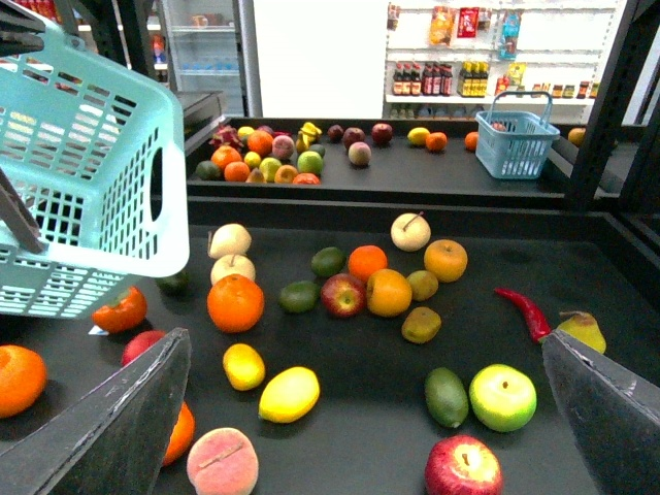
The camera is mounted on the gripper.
Prompt: I need the actual distance from point 436,235 to point 108,178, not the on-screen one.
1: 258 cm 2: 77 cm 3: 172 cm 4: 115 cm
Response: 2: 77 cm

Prompt: How far into the scene is point 569,382, counting from the camera?
1: 9 cm 2: 41 cm 3: 15 cm 4: 25 cm
Response: 1: 9 cm

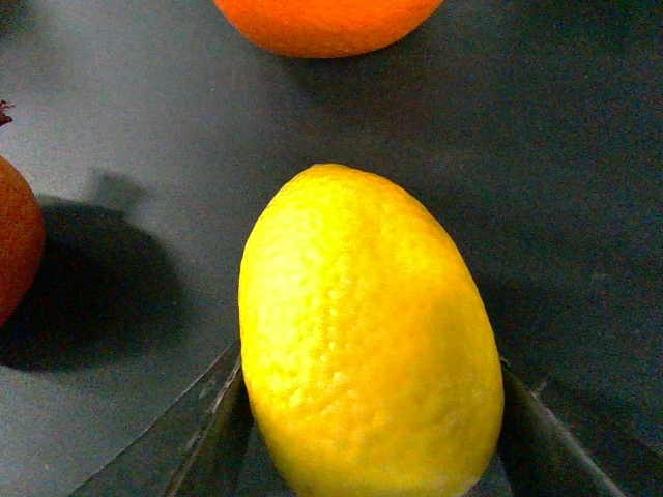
Prompt: I need the actual distance from point 461,314 to point 217,383, not the on-screen one.
1: 13 cm 2: 5 cm 3: 6 cm 4: 9 cm
Response: 2: 5 cm

Prompt: How far into the scene is point 288,168, counting from the camera?
1: 21 cm 2: 10 cm 3: 7 cm 4: 15 cm
Response: 4: 15 cm

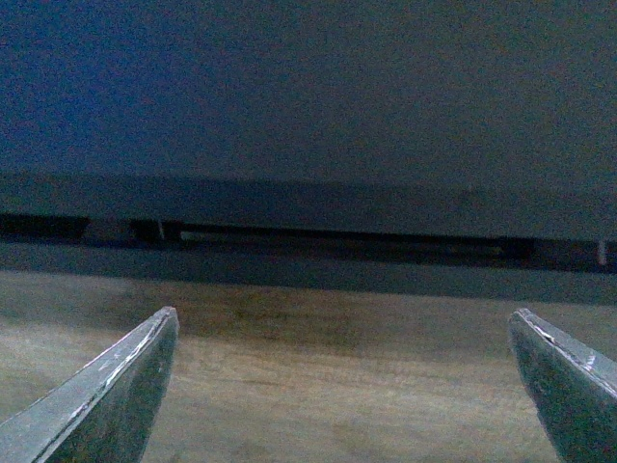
Prompt: I need the actual distance from point 153,376 to point 133,421, not the on-screen one. Round it.
Response: 1 cm

Prompt: How far into the scene is point 36,429, counting from the camera?
1: 3 cm 2: 25 cm 3: 6 cm 4: 12 cm
Response: 3: 6 cm

